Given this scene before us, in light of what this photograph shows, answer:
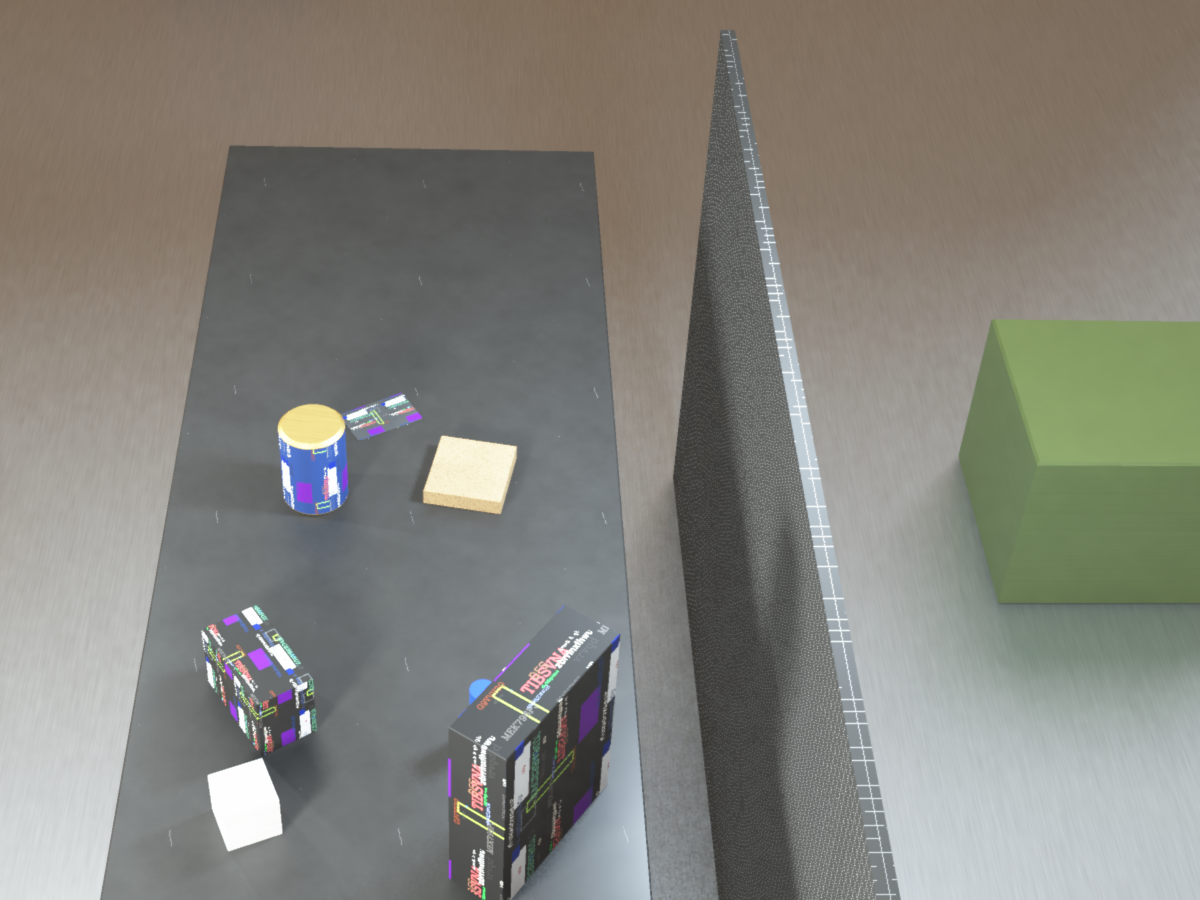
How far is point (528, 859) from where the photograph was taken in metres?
1.800

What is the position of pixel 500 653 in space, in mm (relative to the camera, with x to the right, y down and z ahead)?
(-106, 217, 2032)

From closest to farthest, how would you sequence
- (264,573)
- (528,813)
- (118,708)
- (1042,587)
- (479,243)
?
1. (528,813)
2. (264,573)
3. (479,243)
4. (118,708)
5. (1042,587)

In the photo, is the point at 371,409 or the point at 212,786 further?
the point at 371,409

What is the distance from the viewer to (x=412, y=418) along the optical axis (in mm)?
2300

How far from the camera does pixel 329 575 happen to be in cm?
210.3

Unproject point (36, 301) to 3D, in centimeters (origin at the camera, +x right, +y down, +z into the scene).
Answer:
(-102.6, -27.0, 346.5)

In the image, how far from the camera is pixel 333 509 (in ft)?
7.123

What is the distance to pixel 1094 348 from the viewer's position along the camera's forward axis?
302.8 cm

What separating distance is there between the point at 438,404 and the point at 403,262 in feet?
0.950

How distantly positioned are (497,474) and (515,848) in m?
0.565

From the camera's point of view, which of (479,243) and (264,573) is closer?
(264,573)

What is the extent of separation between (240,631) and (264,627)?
2.4 cm

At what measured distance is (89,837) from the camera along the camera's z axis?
8.584 ft

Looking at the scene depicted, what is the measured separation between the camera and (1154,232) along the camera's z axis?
3.806 meters

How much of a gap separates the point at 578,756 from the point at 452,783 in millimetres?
141

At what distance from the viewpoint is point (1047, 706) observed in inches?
113.33
